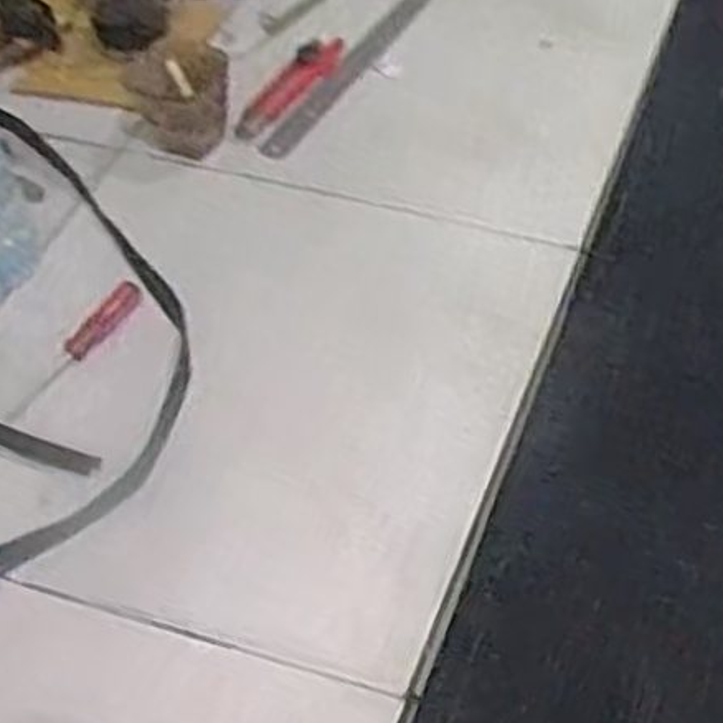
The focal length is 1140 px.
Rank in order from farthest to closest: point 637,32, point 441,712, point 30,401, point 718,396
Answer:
1. point 637,32
2. point 30,401
3. point 718,396
4. point 441,712

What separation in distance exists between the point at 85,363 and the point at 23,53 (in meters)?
0.379

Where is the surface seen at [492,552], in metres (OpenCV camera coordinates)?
(0.080, 0.115, 0.681)

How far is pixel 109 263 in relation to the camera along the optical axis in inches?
36.15

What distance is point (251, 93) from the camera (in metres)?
1.009

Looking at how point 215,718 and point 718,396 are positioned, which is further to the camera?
point 718,396

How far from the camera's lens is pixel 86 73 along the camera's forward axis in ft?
3.743

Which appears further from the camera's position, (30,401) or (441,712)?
(30,401)

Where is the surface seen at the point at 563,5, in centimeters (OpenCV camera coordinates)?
(19.1, -32.9, 109.5)

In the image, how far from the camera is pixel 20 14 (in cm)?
110.8

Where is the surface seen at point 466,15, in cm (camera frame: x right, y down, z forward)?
(9.8, -30.9, 106.8)

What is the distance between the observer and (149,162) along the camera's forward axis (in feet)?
3.249

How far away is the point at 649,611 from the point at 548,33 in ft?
2.098

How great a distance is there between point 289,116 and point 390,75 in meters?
0.098

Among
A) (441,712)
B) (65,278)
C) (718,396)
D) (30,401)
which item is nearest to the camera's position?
(441,712)

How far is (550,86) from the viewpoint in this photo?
110.5 cm

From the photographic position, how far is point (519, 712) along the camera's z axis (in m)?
0.623

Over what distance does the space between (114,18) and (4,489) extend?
0.499m

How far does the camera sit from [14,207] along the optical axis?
2.934 feet

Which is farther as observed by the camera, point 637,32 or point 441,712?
point 637,32

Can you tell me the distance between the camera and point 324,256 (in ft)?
2.979

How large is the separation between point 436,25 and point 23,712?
2.275ft

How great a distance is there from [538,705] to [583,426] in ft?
0.605
